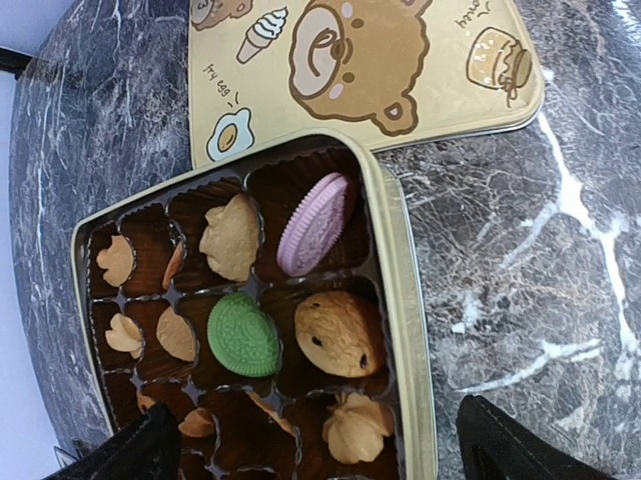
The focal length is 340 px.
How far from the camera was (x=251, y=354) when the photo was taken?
132mm

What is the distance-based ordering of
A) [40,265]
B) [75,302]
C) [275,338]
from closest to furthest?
[275,338] → [75,302] → [40,265]

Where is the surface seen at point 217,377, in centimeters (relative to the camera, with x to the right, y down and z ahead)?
(-4.1, 6.0, 13.9)

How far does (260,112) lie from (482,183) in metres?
0.112

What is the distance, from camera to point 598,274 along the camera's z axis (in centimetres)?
11.3

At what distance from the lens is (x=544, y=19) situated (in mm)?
115

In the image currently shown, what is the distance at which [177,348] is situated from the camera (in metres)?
0.150

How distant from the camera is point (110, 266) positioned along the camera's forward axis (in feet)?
0.542

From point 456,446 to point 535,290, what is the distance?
0.085 meters

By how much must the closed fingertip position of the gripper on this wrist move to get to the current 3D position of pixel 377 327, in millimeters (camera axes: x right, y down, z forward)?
(21, -23, 28)

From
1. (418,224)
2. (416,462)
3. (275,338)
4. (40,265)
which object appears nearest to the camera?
(416,462)

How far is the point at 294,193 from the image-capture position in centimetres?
12.7

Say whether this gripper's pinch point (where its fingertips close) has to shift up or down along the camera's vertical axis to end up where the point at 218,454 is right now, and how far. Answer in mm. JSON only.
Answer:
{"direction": "down", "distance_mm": 45}

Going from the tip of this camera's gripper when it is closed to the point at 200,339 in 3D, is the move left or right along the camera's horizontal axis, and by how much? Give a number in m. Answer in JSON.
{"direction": "left", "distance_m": 0.051}

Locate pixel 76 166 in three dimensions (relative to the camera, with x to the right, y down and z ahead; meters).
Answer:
(-0.223, -0.071, 0.268)

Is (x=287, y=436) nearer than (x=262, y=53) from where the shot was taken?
Yes

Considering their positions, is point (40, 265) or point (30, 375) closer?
point (40, 265)

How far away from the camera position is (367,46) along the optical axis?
143mm

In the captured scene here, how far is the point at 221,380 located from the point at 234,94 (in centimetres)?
14.5

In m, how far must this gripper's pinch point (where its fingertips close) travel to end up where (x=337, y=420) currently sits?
0.039

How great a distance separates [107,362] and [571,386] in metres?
0.235

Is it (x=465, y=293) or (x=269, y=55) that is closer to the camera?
(x=465, y=293)

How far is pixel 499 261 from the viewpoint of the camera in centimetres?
13.2

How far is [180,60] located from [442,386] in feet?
0.840

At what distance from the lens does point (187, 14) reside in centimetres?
20.5

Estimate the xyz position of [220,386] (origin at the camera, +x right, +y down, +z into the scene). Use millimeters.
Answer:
(-39, 63, 136)

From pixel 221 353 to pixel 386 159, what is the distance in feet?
0.369
